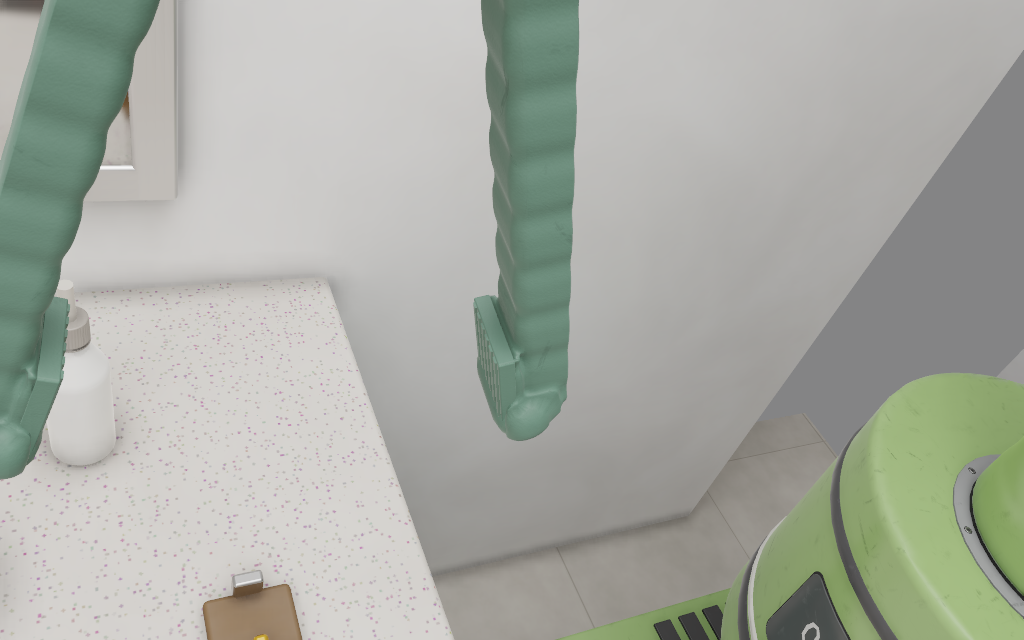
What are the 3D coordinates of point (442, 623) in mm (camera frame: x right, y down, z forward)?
(-60, 261, 717)

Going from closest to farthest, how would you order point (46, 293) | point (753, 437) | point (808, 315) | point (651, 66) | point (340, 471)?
1. point (46, 293)
2. point (340, 471)
3. point (651, 66)
4. point (808, 315)
5. point (753, 437)

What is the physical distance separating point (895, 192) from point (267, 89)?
99.6 centimetres

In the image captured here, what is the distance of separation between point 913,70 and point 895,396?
66.1 centimetres

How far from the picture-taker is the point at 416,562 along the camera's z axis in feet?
2.469

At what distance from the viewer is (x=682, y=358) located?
144.2cm

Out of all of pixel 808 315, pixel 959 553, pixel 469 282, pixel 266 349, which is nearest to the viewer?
pixel 959 553

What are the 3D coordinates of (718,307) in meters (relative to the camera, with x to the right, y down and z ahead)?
(0.339, -0.021, 1.369)

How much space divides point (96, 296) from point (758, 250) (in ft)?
3.031

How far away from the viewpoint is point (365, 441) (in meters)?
0.834

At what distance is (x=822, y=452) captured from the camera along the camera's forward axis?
2252 mm

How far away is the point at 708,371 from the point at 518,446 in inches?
14.67

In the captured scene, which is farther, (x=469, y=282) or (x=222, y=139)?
(x=469, y=282)

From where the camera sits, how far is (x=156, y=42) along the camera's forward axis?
2.263 ft

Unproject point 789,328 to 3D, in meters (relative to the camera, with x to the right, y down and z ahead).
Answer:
(0.502, 0.015, 1.510)

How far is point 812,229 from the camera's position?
131.0 cm

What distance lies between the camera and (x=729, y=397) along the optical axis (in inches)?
63.57

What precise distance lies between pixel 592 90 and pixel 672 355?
23.79 inches

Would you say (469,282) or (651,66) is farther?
(469,282)

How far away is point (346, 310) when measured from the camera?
3.429ft

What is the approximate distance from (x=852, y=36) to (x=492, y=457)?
84.6cm

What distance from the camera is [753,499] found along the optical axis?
206.3cm

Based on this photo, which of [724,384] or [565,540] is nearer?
[724,384]
